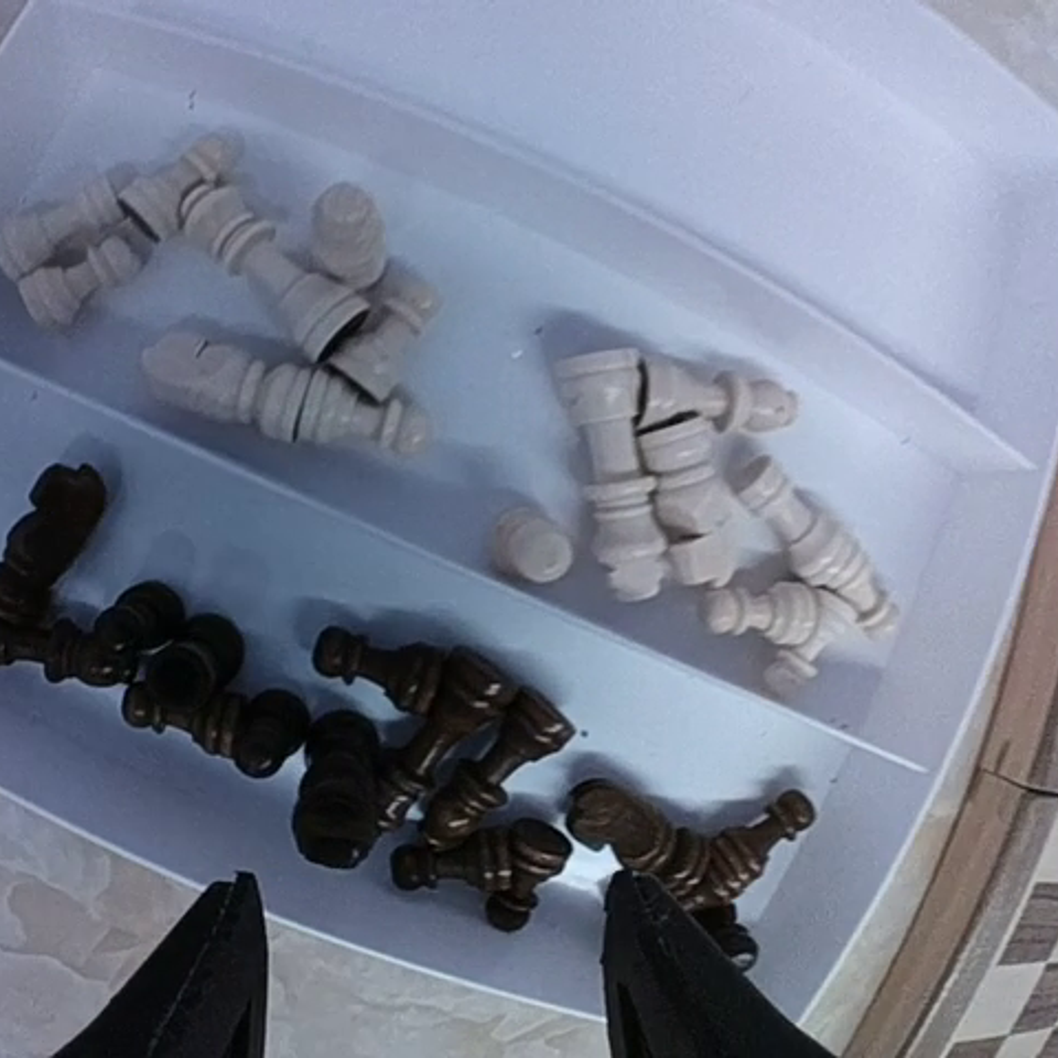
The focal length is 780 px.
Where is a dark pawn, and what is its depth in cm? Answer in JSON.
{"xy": [336, 814], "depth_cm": 13.9}
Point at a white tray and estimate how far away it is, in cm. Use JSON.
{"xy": [810, 192], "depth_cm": 17.6}
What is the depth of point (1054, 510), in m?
0.180
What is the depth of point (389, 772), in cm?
16.6
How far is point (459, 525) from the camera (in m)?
0.175
